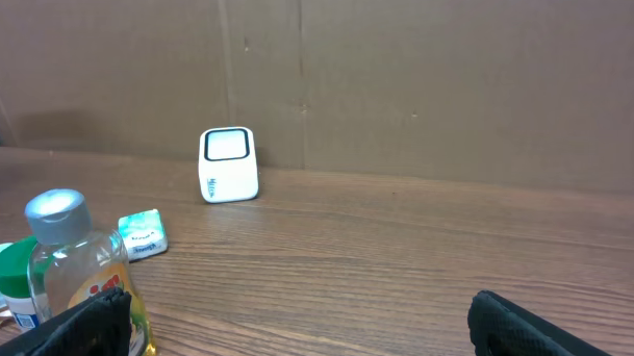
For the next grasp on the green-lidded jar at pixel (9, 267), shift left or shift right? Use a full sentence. Aligning the TCP with the green-lidded jar at pixel (9, 267) requires a shift to the left.
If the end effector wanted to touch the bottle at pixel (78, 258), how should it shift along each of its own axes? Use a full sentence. It's 14.8 cm to the left, 6.3 cm down and 10.3 cm forward in the gripper's frame.
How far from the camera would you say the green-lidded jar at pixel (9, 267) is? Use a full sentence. By my estimate, the green-lidded jar at pixel (9, 267) is 27.2 cm from the camera.
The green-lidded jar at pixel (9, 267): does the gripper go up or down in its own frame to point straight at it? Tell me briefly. The gripper should go down.
